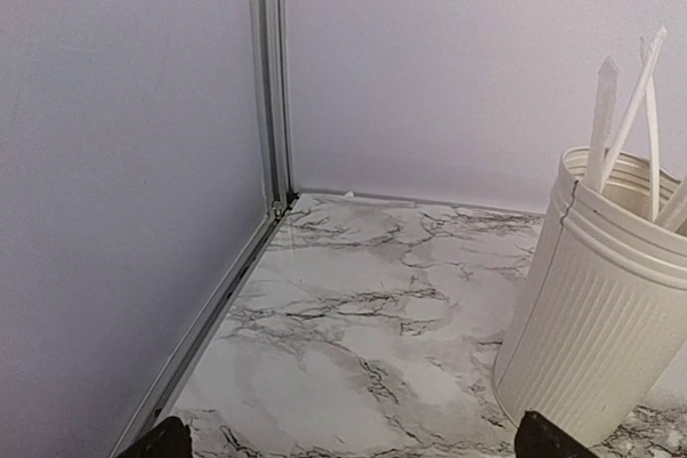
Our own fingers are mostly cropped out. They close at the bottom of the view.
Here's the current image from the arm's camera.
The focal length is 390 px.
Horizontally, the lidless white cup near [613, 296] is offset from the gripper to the right.
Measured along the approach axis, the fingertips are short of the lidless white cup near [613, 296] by 0.053 meters.
